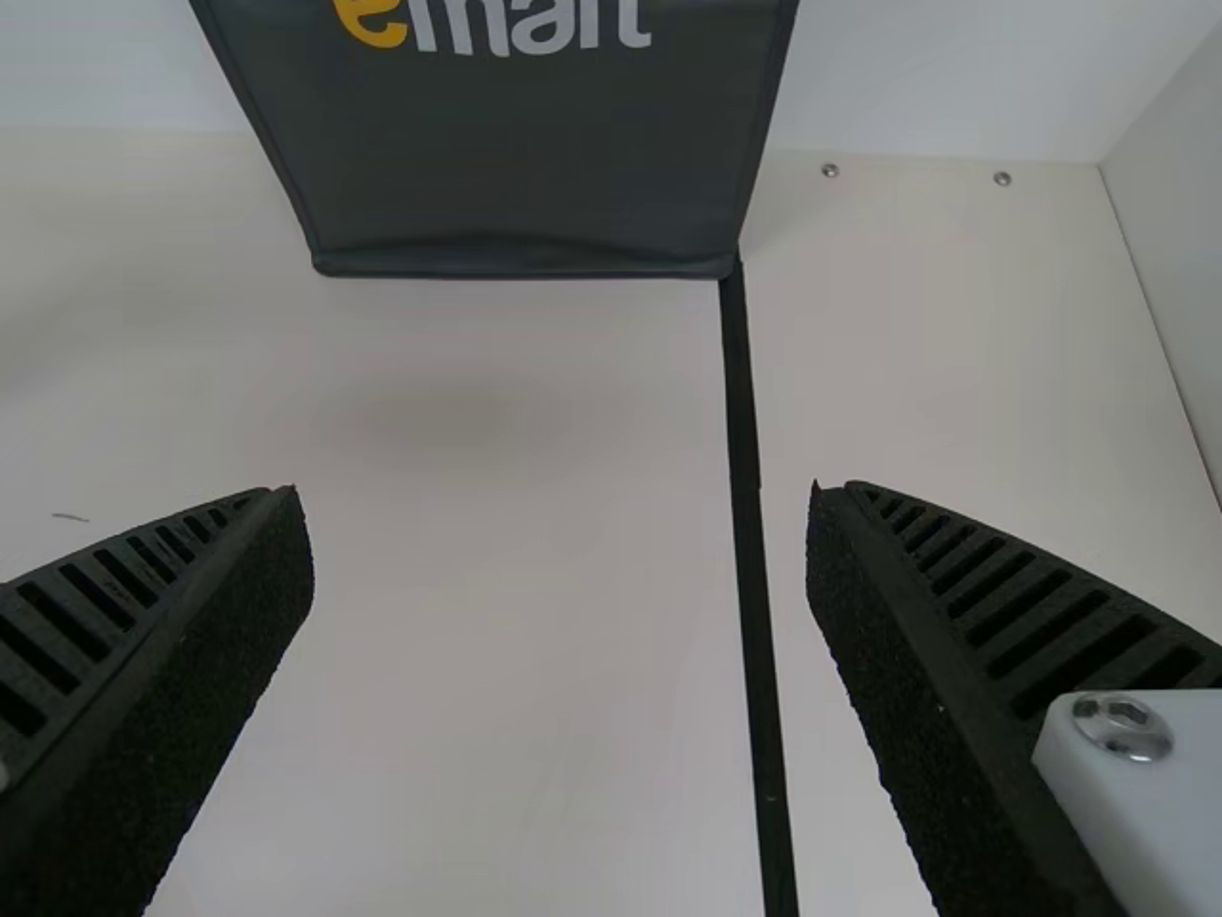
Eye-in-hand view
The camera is 430 mm above the table.
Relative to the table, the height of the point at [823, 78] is 66 mm.
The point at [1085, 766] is 367 mm above the table.
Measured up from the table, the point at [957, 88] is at 63 mm.
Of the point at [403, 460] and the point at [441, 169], the point at [403, 460] is lower.
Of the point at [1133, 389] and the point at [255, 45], the point at [255, 45] is higher.
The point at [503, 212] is 66 mm above the table.
